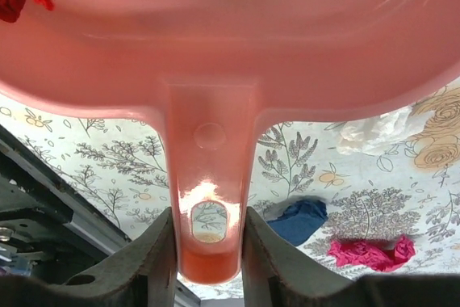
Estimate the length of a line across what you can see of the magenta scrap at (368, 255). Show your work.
Actual size ≈ 7.0 cm
Edges: (336, 258), (415, 252)
Apparent size = √((415 − 336)² + (258 − 252)²) = 79 px
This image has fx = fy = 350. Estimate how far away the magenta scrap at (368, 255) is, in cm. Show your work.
Depth = focal length × actual size / apparent size = 350 × 7.0 / 79 = 31.0 cm
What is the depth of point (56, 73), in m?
0.096
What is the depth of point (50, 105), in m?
0.090
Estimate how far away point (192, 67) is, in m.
0.102
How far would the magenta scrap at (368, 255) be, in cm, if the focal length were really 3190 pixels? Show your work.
Depth = focal length × actual size / apparent size = 3190 × 7.0 / 79 = 282.7 cm
